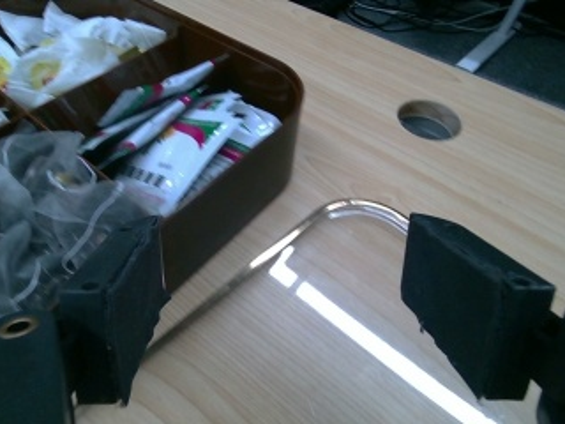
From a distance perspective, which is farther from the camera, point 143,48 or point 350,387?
point 143,48

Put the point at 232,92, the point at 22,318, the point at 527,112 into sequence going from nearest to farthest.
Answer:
the point at 22,318, the point at 232,92, the point at 527,112

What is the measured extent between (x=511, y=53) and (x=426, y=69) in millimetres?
1553

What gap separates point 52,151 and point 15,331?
15.8cm

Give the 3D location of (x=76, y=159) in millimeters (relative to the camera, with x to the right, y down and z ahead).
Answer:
(-104, -26, 185)

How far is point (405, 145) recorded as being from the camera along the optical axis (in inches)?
11.67

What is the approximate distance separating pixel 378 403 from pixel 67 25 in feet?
1.128

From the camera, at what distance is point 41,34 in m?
0.279

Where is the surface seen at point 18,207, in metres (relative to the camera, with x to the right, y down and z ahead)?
(-0.123, -0.002, 0.168)

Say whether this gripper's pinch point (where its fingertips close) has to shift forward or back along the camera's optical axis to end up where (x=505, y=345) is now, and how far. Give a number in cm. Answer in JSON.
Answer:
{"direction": "back", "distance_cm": 4.1}

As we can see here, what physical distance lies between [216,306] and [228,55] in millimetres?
166

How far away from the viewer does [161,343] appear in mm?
192

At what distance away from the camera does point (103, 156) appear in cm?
21.8

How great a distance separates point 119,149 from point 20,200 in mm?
60

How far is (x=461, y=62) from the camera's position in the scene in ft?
5.001

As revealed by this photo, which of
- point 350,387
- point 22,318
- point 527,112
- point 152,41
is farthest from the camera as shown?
point 527,112

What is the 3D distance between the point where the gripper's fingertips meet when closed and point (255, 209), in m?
0.125

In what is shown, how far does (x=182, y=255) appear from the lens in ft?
0.633

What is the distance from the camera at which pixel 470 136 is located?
30.6cm

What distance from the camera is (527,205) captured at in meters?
0.269

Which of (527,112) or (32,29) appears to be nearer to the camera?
(32,29)

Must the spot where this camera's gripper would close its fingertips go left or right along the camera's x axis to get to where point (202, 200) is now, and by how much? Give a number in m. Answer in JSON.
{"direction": "left", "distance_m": 0.037}

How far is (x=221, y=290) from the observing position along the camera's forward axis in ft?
0.698

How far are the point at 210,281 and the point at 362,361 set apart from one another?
0.090 metres

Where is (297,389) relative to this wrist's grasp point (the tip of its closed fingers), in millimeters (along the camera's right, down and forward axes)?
(8, 79, 73)

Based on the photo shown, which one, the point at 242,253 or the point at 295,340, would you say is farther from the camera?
the point at 242,253

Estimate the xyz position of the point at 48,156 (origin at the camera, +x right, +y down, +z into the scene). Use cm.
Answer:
(-12.1, -2.9, 18.8)
